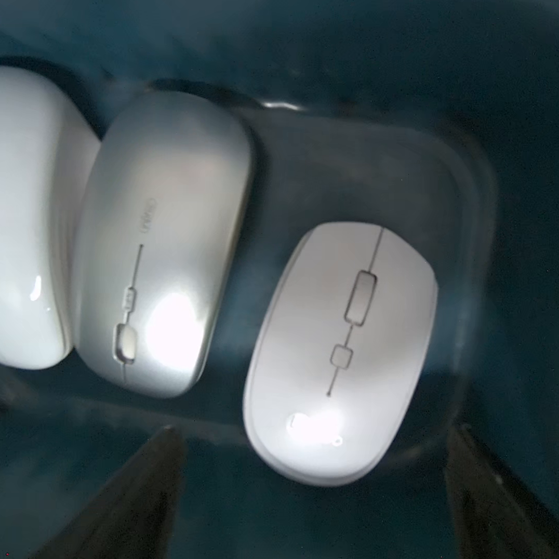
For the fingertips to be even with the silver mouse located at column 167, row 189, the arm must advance 2.0 inches.
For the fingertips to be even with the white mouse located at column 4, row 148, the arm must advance 2.1 inches.
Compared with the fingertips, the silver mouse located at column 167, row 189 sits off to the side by 2.0 inches to the left.
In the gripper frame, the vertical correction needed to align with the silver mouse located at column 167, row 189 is 2.1 inches up.
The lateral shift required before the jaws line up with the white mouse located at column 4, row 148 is 4.1 inches to the left.
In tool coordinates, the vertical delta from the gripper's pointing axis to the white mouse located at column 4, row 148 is 2.6 inches up.
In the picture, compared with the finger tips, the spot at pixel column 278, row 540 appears lower.
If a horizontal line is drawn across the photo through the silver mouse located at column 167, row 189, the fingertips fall below it.
